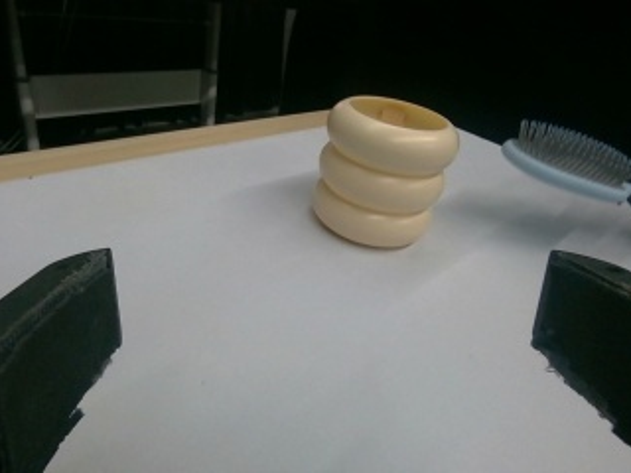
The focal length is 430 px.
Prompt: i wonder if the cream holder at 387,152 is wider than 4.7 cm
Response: Yep

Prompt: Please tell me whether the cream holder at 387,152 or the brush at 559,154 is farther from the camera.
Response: The brush

